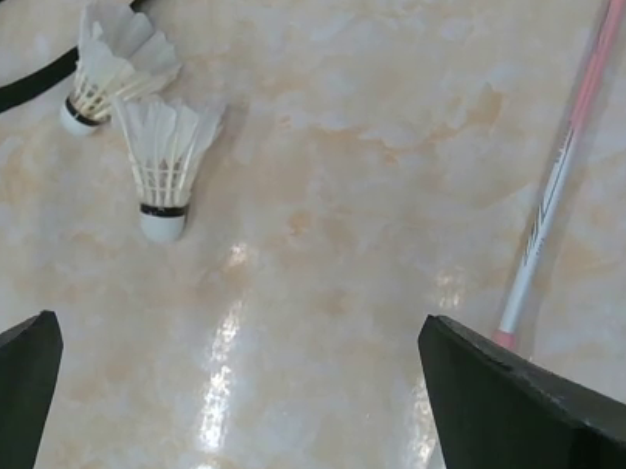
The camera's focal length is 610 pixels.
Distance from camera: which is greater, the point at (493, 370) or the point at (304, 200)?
The point at (304, 200) is deeper.

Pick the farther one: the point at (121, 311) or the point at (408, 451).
The point at (121, 311) sits farther back.

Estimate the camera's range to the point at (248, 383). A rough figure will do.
It's about 34 cm away.

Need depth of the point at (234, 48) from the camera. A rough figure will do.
Looks like 36 cm.

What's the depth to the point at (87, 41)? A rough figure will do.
34 cm from the camera.

